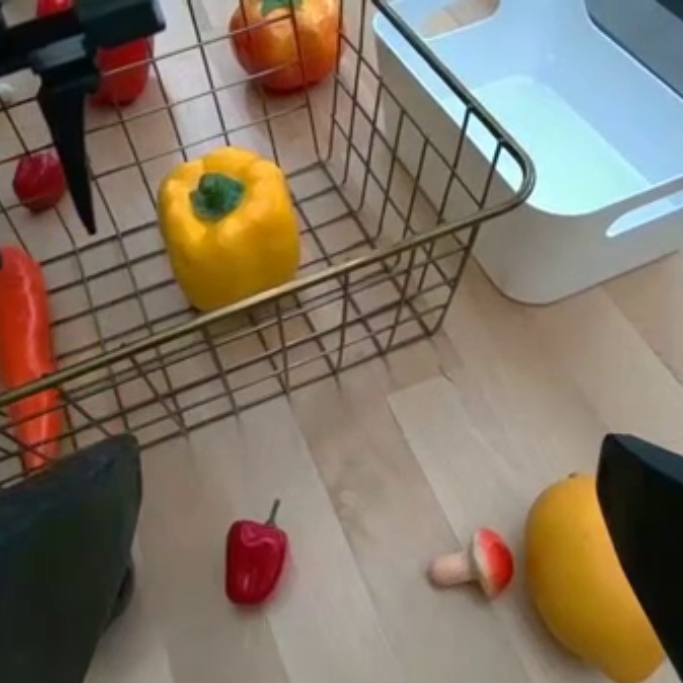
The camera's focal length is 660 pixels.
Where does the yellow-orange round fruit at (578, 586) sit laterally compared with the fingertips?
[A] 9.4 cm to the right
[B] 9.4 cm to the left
[A] 9.4 cm to the right
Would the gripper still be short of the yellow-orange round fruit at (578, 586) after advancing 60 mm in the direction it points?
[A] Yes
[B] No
[A] Yes
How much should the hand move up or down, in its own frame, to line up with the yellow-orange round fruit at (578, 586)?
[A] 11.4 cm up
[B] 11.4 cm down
[B] 11.4 cm down
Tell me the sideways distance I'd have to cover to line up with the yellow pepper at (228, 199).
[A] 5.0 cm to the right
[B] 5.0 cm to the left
[B] 5.0 cm to the left
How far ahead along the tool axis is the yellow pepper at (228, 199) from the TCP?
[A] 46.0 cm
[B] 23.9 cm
[B] 23.9 cm
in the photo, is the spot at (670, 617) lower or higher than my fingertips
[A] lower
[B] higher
[A] lower
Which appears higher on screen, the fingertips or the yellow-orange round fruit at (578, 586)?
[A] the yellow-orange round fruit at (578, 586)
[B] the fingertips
[B] the fingertips
